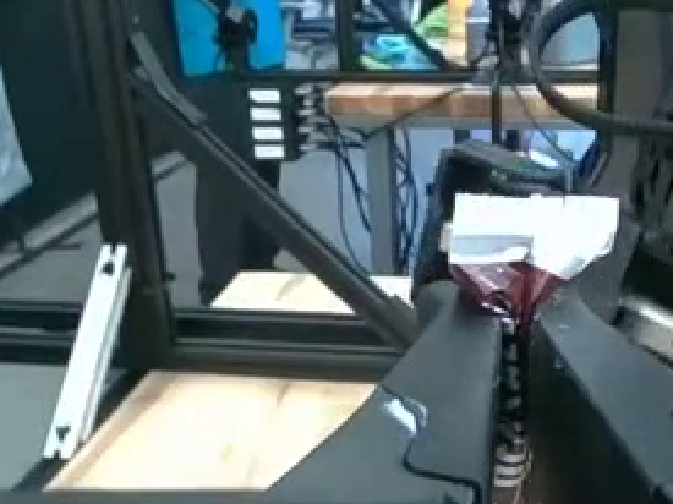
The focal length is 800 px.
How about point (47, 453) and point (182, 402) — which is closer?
point (47, 453)

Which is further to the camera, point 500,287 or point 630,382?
point 500,287

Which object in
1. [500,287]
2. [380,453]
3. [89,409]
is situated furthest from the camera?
[89,409]

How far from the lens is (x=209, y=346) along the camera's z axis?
0.656 meters

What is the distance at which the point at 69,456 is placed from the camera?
564mm

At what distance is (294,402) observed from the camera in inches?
23.53

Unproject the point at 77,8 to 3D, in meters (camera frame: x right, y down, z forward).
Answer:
(-0.174, -0.167, 0.560)

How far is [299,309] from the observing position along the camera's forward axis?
71.2cm

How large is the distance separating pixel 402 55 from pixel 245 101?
14.74 inches

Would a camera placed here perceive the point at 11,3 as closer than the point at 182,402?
No

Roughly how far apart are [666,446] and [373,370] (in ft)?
1.802

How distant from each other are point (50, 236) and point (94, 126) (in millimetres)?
3034

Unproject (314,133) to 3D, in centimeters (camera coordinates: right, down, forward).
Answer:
(-4.4, -27.1, 182.0)

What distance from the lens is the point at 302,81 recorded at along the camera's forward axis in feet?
5.863

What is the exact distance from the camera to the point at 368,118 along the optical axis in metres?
1.661

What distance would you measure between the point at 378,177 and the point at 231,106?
1.297 feet

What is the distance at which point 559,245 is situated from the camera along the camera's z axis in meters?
0.112

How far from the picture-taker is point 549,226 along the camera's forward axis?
114 mm

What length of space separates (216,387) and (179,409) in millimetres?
34

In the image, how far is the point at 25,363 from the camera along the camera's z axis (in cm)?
69.6

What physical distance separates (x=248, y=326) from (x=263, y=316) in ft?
0.050

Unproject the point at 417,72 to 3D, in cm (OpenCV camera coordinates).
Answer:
(17.8, -39.2, 170.7)

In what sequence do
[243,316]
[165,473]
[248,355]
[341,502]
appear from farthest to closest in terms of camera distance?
[243,316]
[248,355]
[165,473]
[341,502]
